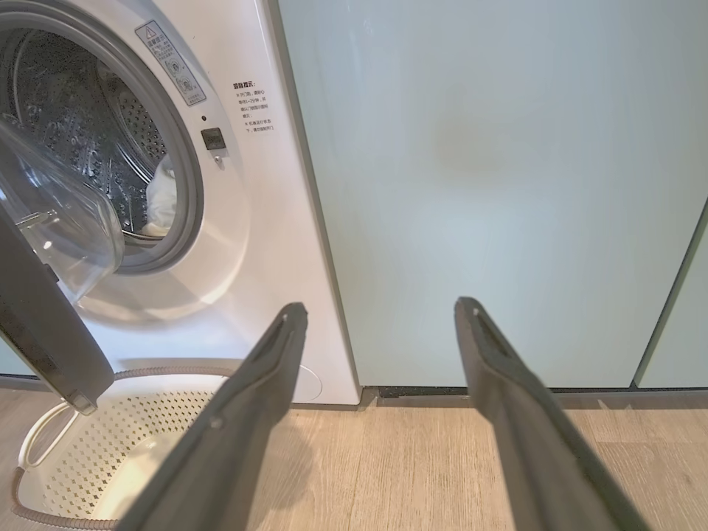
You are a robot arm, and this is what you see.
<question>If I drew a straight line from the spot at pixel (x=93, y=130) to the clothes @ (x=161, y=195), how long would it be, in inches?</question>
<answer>~6.9 inches</answer>
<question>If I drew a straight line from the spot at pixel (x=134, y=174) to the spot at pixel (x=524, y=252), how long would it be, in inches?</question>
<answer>~27.8 inches</answer>
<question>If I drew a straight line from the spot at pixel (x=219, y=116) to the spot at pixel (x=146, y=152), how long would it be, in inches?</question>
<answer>~16.0 inches</answer>
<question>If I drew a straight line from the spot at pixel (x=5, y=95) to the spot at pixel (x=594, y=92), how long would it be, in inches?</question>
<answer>~28.0 inches</answer>
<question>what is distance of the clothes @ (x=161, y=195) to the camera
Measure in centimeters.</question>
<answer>~64.3 centimeters</answer>
